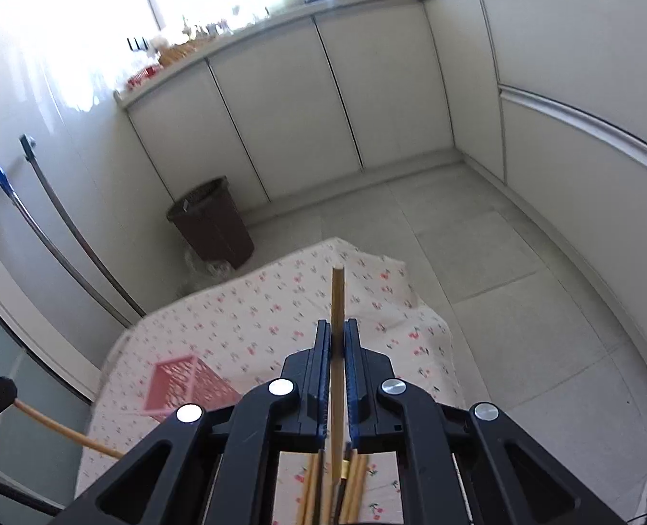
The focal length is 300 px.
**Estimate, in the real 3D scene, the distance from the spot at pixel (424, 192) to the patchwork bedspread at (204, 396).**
patchwork bedspread not found

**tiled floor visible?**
yes

